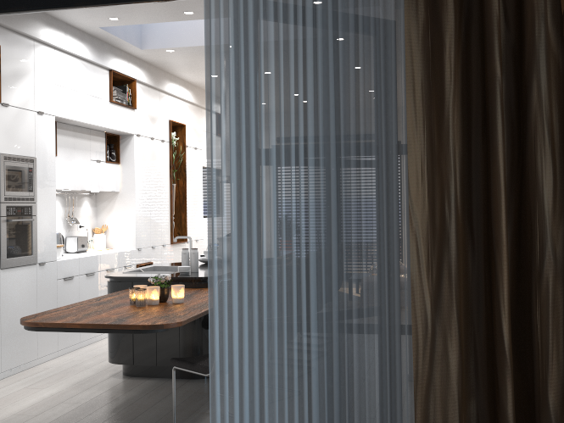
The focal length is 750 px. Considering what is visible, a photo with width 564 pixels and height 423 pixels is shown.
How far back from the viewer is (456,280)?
1744 mm

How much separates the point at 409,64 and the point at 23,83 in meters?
5.79

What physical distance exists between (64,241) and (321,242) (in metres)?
6.81

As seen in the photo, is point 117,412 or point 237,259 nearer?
point 237,259

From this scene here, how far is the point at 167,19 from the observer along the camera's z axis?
7477mm

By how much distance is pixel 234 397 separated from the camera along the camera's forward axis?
1.97 meters

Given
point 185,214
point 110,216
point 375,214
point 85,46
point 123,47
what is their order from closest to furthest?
point 375,214 → point 85,46 → point 123,47 → point 110,216 → point 185,214

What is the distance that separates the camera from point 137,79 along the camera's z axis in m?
9.33

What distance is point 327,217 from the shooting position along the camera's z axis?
6.39 feet

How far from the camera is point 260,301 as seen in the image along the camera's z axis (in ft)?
6.51

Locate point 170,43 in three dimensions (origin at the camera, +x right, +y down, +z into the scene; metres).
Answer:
(-1.31, -1.98, 8.78)

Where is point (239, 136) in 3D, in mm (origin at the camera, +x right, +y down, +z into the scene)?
(-113, -201, 1995)

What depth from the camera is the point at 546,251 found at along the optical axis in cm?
175

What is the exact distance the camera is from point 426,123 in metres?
1.76

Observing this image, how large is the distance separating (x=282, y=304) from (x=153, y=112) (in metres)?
8.37

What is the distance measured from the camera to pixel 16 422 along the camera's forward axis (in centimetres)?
513

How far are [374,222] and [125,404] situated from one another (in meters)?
4.18

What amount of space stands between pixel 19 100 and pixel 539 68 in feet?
19.2

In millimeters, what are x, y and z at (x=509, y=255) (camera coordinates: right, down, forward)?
(540, 105, 1805)

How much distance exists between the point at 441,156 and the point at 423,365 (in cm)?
48

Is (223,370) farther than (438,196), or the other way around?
(223,370)

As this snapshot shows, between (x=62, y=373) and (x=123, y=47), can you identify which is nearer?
(x=62, y=373)

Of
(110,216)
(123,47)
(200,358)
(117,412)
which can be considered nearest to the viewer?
(200,358)
